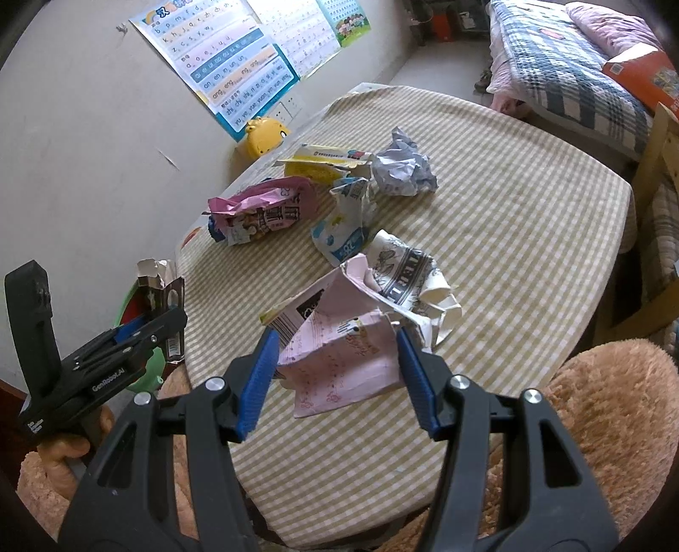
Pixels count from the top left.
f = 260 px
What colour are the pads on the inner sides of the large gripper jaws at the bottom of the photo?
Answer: Blue
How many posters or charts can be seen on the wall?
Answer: There are three posters on the wall.
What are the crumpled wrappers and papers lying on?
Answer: They are lying on a table covered with a checked cloth.
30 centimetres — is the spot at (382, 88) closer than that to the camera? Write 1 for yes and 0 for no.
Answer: 0
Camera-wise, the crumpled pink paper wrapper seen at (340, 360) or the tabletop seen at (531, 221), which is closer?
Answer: the crumpled pink paper wrapper
